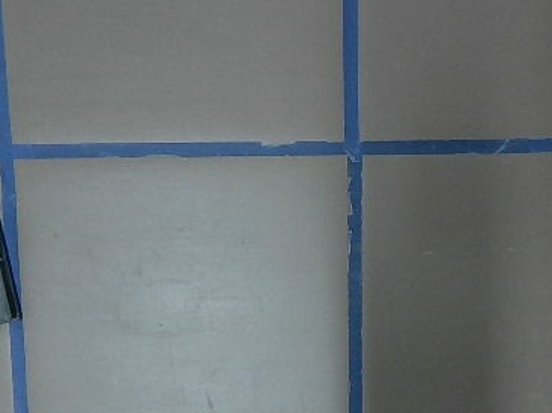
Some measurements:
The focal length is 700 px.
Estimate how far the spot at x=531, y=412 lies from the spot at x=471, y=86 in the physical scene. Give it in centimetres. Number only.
23.7
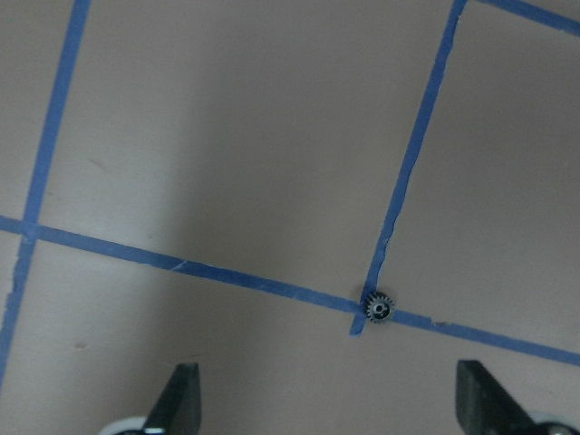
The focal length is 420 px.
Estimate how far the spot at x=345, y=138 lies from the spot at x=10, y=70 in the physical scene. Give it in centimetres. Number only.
22.8
